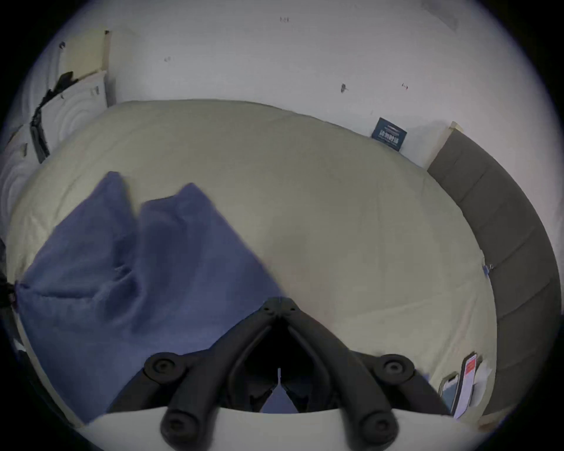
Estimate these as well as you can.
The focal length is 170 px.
Would pixel (259, 127) be farther from the viewpoint than pixel (333, 190)?
yes
What's the camera's distance to pixel (406, 258) in m? Use a full sentence.
Pixel (406, 258) is at a depth of 0.204 m.
What is the distance between the camera and pixel (260, 339) in m? Use a full sentence.
The depth of pixel (260, 339) is 0.068 m.
how far away is pixel (347, 136) from pixel (236, 237)
In m, please. Use a full sentence.
The 3D distance between pixel (236, 237) and pixel (347, 136) comes to 0.529 m.
